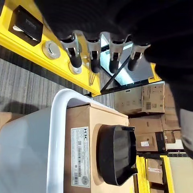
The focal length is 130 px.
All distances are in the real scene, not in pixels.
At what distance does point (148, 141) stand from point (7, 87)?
5.378 ft

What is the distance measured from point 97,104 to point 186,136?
0.251m

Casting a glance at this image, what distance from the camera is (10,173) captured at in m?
0.357

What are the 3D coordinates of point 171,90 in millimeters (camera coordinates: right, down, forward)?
(66, -5, 105)

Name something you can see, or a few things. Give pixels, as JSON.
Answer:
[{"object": "white printed sticker", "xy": [77, 157]}]

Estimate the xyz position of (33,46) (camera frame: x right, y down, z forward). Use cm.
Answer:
(-25.4, -20.4, 54.2)

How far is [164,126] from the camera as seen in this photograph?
61.41 inches

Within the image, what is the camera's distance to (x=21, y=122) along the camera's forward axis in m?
0.385

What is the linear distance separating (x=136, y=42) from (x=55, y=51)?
0.603 meters

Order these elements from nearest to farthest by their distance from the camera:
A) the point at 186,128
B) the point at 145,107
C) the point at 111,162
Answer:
the point at 186,128
the point at 111,162
the point at 145,107

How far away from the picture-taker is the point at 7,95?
57.5 cm

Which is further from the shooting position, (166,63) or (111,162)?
(111,162)

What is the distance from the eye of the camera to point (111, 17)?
0.064 metres

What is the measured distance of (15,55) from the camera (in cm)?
65.0

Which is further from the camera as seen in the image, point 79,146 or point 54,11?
point 79,146

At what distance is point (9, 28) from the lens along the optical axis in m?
0.469

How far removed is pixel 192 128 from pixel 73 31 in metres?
0.134

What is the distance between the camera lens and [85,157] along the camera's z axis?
0.893 feet
